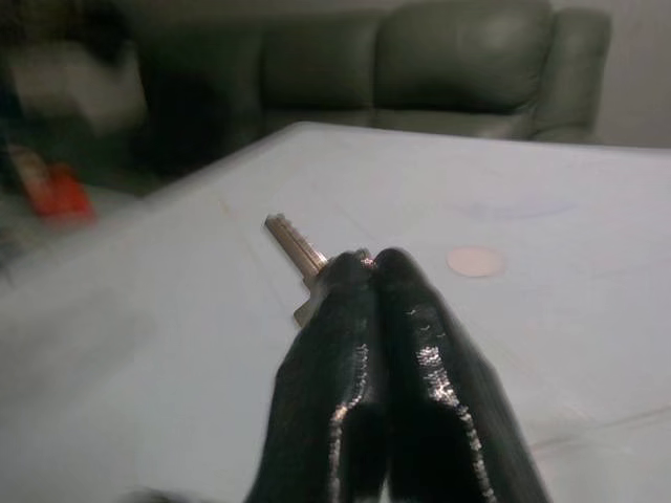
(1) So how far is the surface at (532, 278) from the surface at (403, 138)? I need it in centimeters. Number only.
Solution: 54.2
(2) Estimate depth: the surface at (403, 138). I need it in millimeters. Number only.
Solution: 813
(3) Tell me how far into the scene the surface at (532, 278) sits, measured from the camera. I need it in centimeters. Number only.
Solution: 32.3
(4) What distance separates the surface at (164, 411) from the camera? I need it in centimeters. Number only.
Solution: 23.6
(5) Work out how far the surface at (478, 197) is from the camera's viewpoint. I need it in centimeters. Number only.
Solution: 46.3
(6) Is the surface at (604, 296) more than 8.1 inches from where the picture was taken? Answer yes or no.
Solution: yes
